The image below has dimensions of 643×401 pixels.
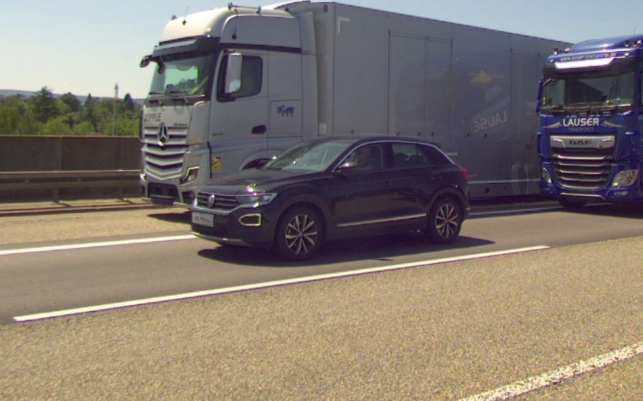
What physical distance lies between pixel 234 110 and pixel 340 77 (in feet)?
8.11

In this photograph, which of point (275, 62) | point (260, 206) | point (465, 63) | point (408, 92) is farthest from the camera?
point (465, 63)

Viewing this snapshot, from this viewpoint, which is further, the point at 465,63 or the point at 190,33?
the point at 465,63

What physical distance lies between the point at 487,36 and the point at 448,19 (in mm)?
1292

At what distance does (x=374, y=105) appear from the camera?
15256 millimetres

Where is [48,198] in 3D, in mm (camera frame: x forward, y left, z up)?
(15978, 5604, 59)

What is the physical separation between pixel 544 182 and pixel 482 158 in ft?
5.06

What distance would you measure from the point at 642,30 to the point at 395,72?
5.68 meters

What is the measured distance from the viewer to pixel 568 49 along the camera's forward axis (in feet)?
54.5

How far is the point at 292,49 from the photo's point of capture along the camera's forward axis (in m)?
14.0

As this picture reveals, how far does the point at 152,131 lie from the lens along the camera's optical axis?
14.8 m

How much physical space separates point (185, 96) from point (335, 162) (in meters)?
4.83

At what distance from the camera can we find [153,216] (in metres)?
14.4

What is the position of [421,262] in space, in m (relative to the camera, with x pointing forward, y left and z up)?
(9.46, -1.25, -0.73)

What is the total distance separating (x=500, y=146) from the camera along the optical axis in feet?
58.1

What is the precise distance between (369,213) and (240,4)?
5262 mm

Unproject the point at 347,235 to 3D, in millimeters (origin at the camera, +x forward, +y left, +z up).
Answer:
(9870, -353, -435)

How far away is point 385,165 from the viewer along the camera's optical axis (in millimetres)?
10291

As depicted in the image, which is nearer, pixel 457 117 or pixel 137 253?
pixel 137 253

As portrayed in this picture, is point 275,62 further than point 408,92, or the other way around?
point 408,92

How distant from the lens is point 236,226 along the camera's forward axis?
9096 millimetres

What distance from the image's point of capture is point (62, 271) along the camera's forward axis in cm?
846

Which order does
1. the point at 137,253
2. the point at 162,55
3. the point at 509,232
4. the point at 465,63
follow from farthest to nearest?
the point at 465,63 > the point at 162,55 > the point at 509,232 > the point at 137,253
